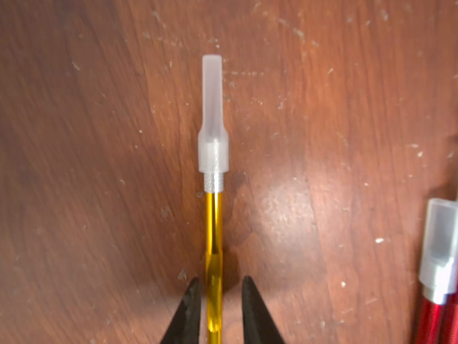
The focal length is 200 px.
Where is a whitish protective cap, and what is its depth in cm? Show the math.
Location: (446, 212)
Opposite edges: (434, 302), (448, 200)
Apparent span = √((448 - 434)² + (302 - 200)²) = 103 px
True span ≈ 4.9 cm
Depth = focal length · true span / apparent span = 200 · 4.9 / 103 = 9.5 cm
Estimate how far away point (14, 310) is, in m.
0.104
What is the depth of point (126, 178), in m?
0.092
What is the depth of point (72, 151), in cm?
9.0
